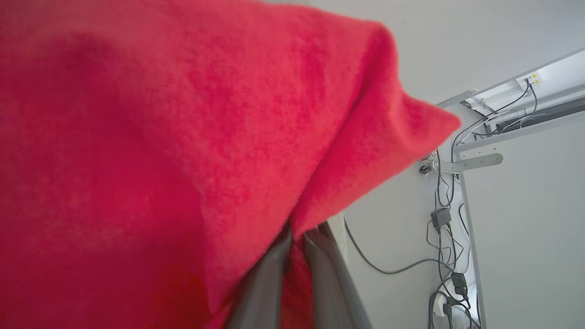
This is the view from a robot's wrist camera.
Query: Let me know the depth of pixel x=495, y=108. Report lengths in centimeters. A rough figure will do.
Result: 74 cm
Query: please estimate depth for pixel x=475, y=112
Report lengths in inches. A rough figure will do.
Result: 30 in
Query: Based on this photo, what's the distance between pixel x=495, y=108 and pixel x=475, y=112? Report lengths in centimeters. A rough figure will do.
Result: 5 cm
